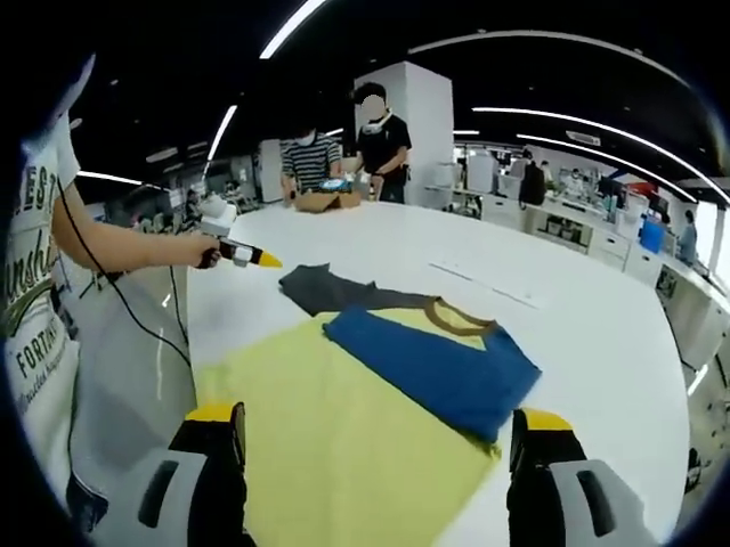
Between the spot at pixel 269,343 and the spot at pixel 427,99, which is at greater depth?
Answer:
the spot at pixel 427,99
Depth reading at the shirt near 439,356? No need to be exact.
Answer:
32 cm
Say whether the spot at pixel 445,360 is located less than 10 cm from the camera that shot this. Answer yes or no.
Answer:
no
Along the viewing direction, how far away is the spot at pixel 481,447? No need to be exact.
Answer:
20 cm
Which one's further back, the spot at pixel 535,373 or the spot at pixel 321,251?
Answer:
the spot at pixel 321,251
